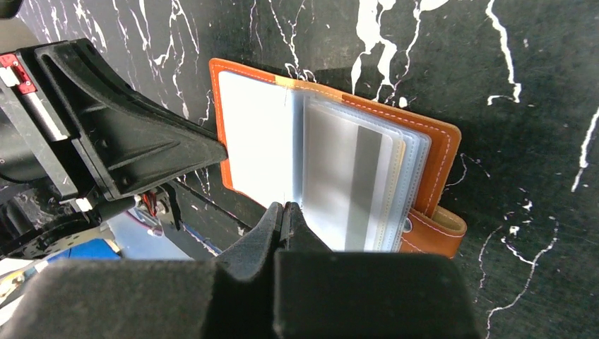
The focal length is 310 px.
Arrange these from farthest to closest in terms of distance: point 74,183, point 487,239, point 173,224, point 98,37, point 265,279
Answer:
point 173,224
point 98,37
point 74,183
point 487,239
point 265,279

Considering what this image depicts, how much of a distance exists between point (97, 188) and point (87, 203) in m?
0.014

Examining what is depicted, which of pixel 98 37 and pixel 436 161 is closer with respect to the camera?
pixel 436 161

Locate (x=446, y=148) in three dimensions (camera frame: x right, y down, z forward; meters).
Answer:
(0.060, -0.010, 0.124)

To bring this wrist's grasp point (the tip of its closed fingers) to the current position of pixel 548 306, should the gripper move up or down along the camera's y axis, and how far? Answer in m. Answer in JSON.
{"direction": "down", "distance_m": 0.042}

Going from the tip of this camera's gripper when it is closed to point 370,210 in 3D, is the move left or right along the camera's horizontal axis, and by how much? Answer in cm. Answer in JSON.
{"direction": "right", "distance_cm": 4.2}

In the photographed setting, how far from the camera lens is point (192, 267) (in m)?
0.034

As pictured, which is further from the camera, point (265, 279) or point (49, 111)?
point (49, 111)

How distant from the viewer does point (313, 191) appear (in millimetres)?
176

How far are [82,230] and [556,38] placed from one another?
1.394 feet

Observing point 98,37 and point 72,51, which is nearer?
point 72,51

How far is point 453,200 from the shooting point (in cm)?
14.3

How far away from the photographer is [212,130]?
24.7 cm

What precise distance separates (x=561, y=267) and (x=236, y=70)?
192 millimetres

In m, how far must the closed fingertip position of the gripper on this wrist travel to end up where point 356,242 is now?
0.047

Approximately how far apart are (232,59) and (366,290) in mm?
194

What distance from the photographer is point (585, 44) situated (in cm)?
9.4

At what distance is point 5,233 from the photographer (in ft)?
0.989

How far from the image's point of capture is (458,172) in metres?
0.136

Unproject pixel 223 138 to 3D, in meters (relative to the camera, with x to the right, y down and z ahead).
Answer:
(-0.055, -0.024, 0.219)

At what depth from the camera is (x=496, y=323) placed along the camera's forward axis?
15.6 centimetres

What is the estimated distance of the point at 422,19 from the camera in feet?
0.392

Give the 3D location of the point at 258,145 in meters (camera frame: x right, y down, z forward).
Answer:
(-0.025, -0.016, 0.186)

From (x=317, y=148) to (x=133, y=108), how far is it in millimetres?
125

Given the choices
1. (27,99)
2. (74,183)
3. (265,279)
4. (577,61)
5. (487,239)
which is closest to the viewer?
(265,279)

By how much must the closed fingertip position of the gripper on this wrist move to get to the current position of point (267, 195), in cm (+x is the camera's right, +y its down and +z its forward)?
(-1.4, -0.3, 5.3)
